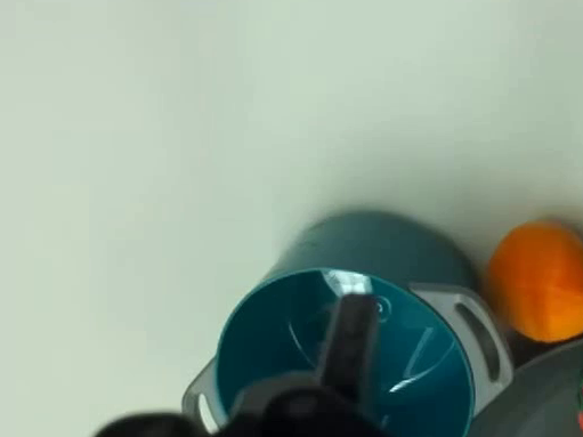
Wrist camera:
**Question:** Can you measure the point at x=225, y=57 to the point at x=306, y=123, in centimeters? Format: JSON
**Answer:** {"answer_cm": 4.9}

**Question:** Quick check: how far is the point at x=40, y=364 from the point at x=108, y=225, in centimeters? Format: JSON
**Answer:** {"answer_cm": 10.5}

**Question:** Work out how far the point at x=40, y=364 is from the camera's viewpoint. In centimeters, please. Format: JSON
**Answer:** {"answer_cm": 51.4}

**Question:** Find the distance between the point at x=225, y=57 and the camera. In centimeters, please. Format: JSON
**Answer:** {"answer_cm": 41.1}

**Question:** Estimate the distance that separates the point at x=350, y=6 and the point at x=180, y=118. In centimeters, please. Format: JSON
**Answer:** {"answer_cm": 10.4}

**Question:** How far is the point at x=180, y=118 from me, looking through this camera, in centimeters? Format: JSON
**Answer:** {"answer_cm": 43.0}

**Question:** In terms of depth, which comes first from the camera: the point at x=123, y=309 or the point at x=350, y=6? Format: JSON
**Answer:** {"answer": "point at x=350, y=6"}

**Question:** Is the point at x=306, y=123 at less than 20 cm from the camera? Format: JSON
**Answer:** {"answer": false}

